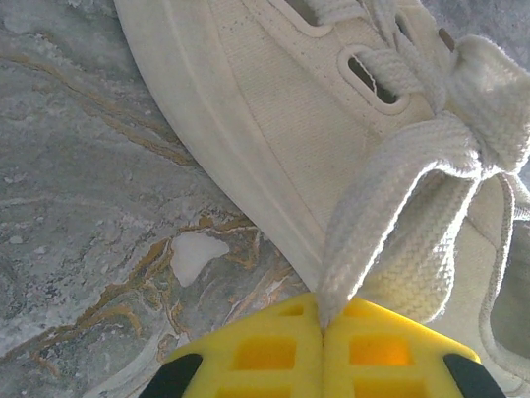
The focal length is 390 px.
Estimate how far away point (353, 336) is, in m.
0.070
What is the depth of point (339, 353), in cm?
6.4
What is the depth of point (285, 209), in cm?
12.3
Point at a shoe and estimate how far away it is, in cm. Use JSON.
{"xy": [277, 63], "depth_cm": 10.4}
